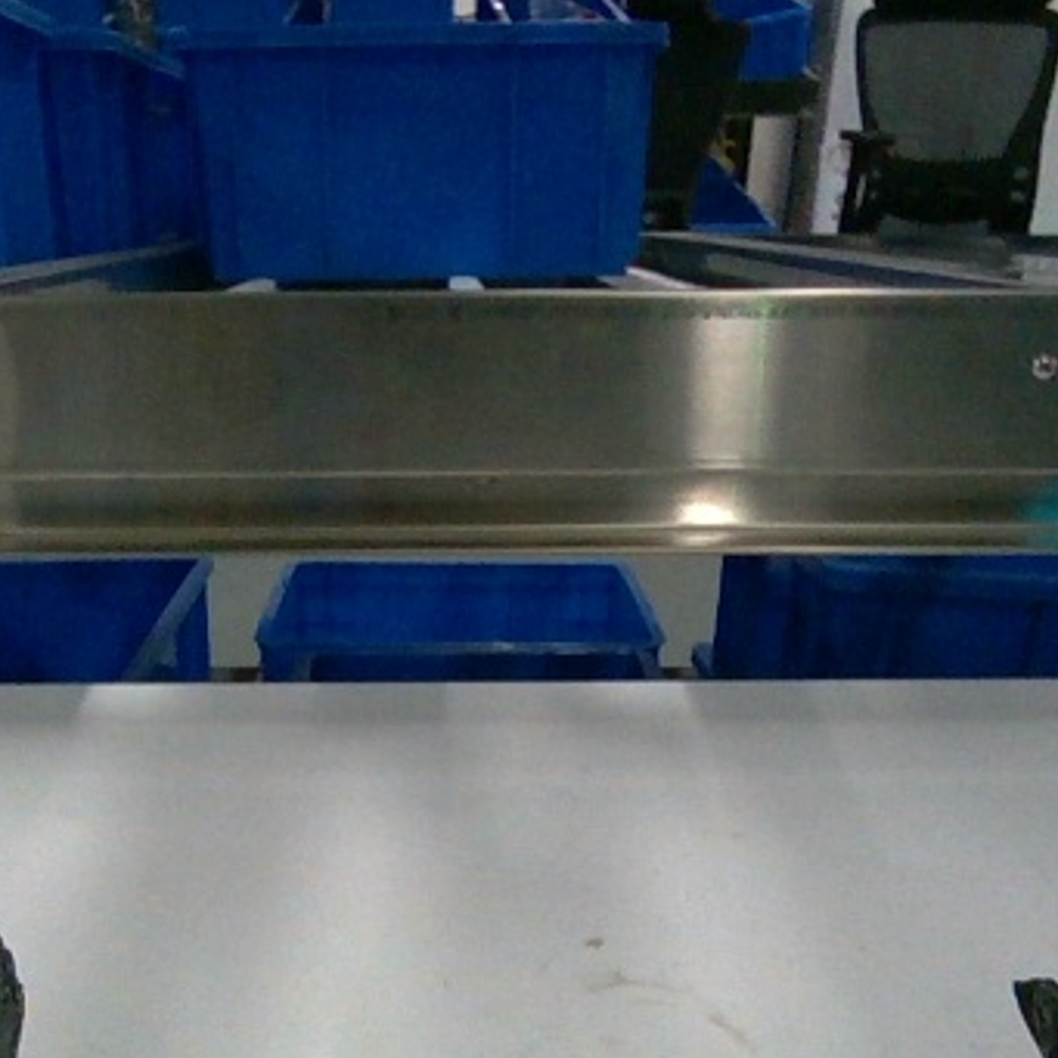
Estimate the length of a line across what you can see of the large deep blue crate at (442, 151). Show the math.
Physical size ~ 31.8 cm
Endpoints: (199, 156), (642, 147)
Apparent size = sqrt((642 - 199)**2 + (156 - 147)**2) = 443 px
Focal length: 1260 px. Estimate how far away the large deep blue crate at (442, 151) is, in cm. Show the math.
Depth = focal length * physical size / apparent size = 1260 * 31.8 / 443 = 90.4 cm
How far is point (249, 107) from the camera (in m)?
0.888
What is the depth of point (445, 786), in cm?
49.6
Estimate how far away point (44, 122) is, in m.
0.837
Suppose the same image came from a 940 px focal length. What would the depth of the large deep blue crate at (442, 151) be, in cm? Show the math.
Depth = focal length * physical size / apparent size = 940 * 31.8 / 443 = 67.5 cm
